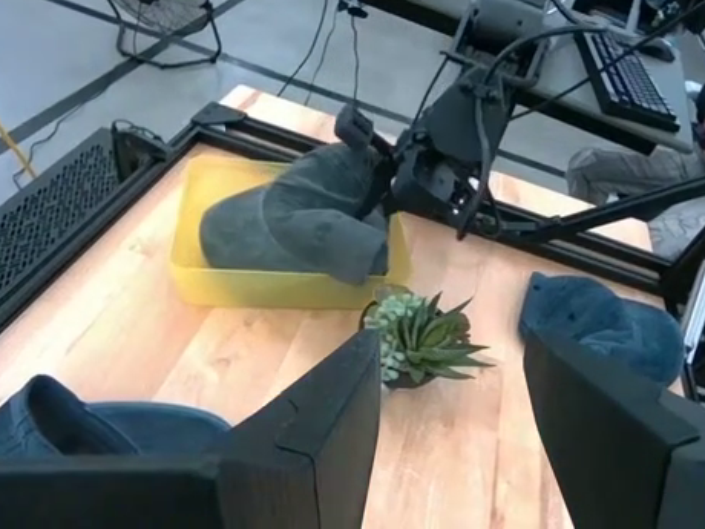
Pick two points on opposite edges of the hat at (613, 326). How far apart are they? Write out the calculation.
Actual size ≈ 20.5 cm
Edges: (524, 297), (683, 350)
Size in pixels = √((683 − 524)² + (350 − 297)²) = 168 px
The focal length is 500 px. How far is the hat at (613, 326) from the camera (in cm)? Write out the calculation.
Distance from the camera = focal length × actual size ÷ size in pixels = 500 × 20.5 ÷ 168 = 61.0 cm
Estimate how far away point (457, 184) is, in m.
0.480
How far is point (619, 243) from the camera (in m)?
0.766
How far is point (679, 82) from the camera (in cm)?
118.4
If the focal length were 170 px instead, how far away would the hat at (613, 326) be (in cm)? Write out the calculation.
Distance from the camera = focal length × actual size ÷ size in pixels = 170 × 20.5 ÷ 168 = 20.7 cm
